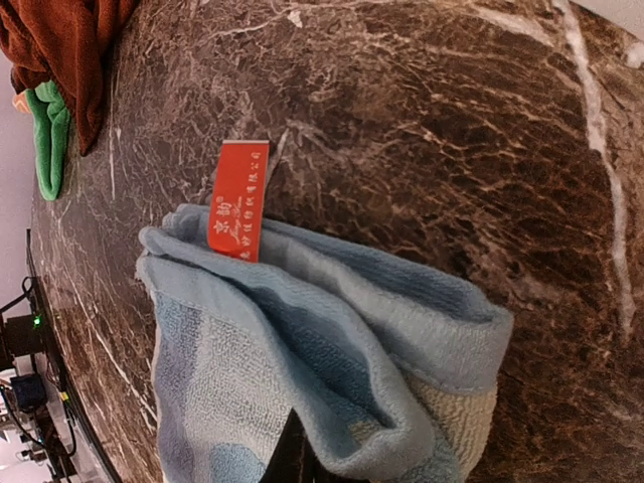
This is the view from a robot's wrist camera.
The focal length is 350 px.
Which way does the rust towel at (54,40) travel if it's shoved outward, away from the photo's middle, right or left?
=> left
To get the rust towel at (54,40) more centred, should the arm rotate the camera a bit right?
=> no
